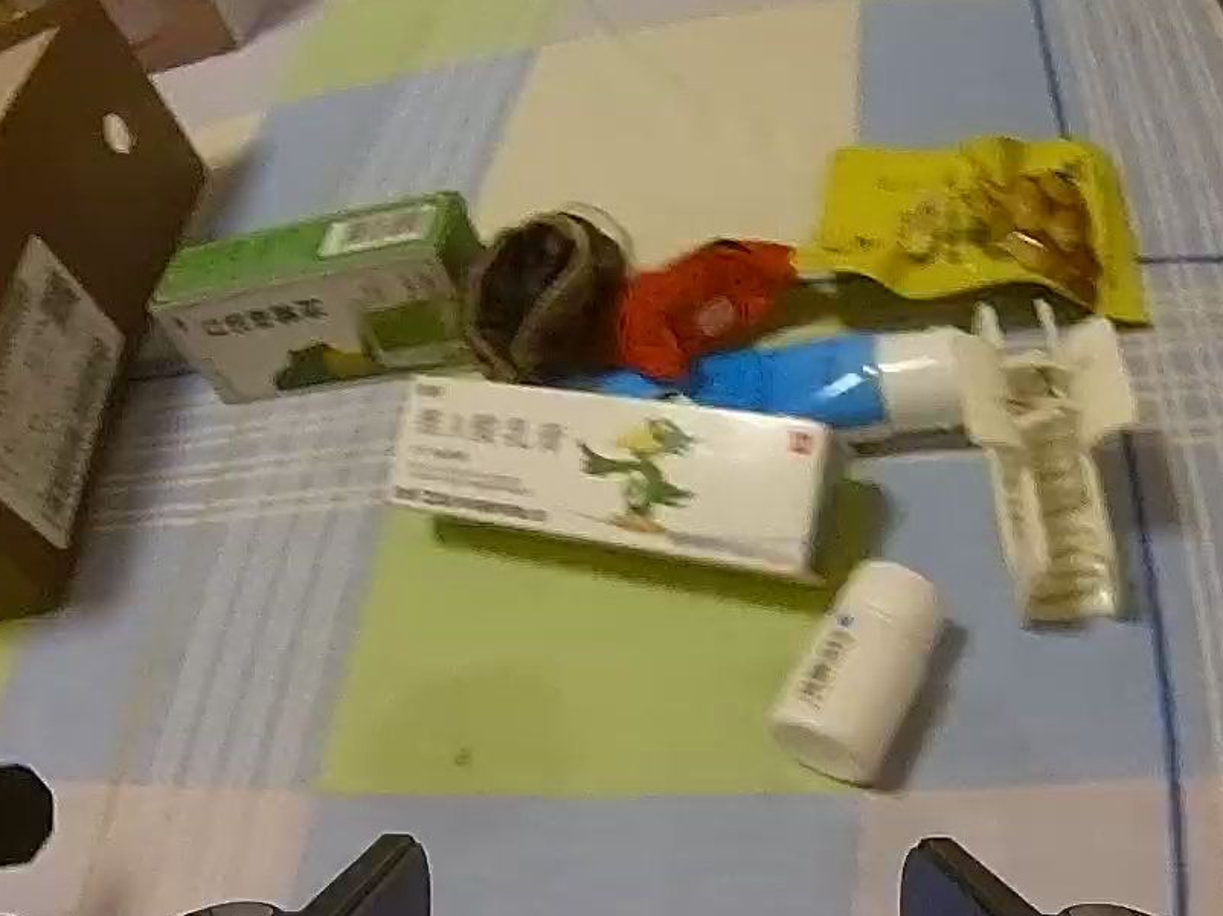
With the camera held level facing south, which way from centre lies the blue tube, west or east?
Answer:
west
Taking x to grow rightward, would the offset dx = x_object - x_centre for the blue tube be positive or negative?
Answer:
positive
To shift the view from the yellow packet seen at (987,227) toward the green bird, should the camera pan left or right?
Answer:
left
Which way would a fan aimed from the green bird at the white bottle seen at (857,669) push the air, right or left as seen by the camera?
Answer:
right
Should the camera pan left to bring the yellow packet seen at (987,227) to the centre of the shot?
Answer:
no
